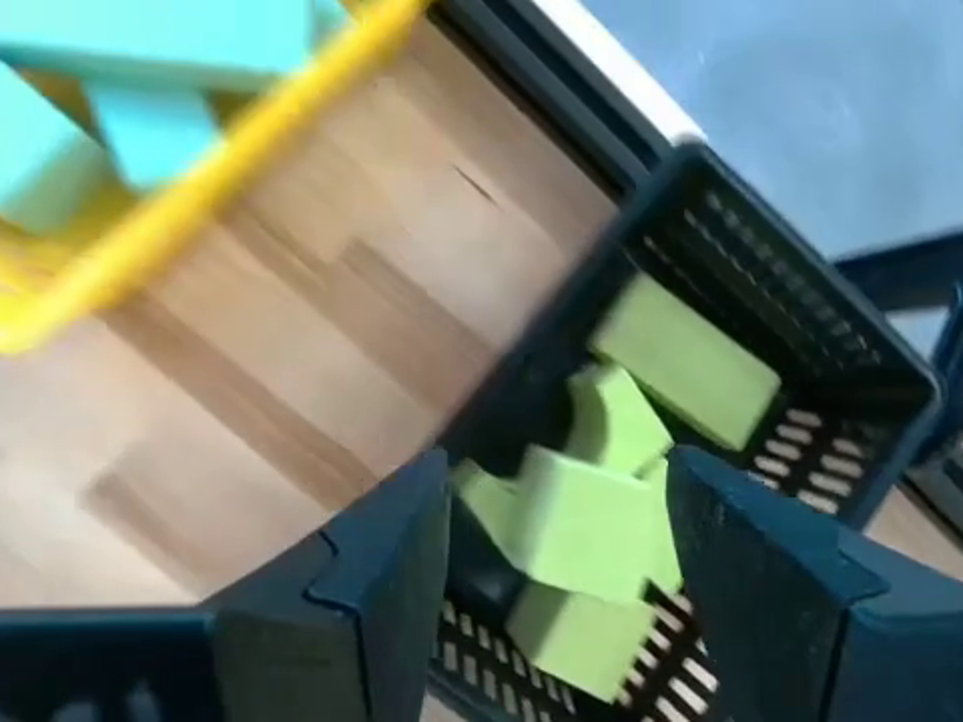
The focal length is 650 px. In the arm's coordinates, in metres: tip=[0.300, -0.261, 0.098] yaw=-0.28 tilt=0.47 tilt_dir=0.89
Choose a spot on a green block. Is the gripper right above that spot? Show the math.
Green block: at (582, 526)
Going straight down, the gripper lands at: (473, 444)
Offset right in the picture: about 0.018 m
Offset up in the picture: about -0.017 m
Picture right, in the arm's axes = (cos(yaw), sin(yaw)) = (cos(-0.28), sin(-0.28)) = (0.961, -0.276)
Picture up, in the arm's axes = (-sin(yaw), cos(yaw)) = (0.276, 0.961)
Move = offset right * picture right + offset up * picture up = 0.018 * (0.961, -0.276) + (-0.017) * (0.276, 0.961) = (0.013, -0.021) m
Target = tip + move = (0.300, -0.261) + (0.013, -0.021) = (0.313, -0.282) m
Length of the move = sqrt(0.013^2 + (-0.021)^2) = 0.025 m
Lined up (within 0.02 m)? 0.025 >= 0.02, so no
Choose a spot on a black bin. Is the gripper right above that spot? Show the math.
Black bin: at (793, 329)
Going straight down, the gripper lands at: (473, 444)
Offset right in the picture: about 0.101 m
Offset up in the picture: about 0.037 m
Picture right, in the arm's axes = (cos(yaw), sin(yaw)) = (cos(-0.28), sin(-0.28)) = (0.961, -0.276)
Picture up, in the arm's axes = (-sin(yaw), cos(yaw)) = (0.276, 0.961)
Move = offset right * picture right + offset up * picture up = 0.101 * (0.961, -0.276) + 0.037 * (0.276, 0.961) = (0.107, 0.008) m
Target = tip + move = (0.300, -0.261) + (0.107, 0.008) = (0.407, -0.253) m
Length of the move = sqrt(0.107^2 + 0.008^2) = 0.107 m
Lined up (within 0.02 m)? 0.107 >= 0.02, so no
